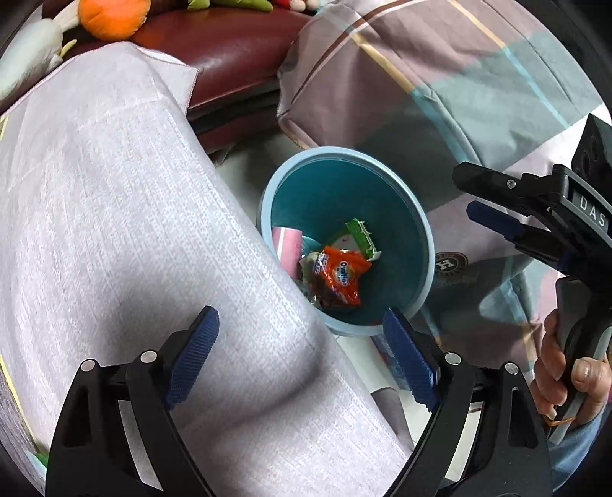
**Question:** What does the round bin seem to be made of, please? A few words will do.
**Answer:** Blue plastic

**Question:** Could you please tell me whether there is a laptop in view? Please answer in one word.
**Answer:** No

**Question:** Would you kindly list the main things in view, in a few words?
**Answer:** Blue bin, wrappers, plaid cloth, grey cloth, plush toys, hand, black gripper

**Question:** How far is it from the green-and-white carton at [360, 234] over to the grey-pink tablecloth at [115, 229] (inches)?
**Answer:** ~13 inches

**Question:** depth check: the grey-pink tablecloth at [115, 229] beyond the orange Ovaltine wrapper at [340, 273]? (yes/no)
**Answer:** No

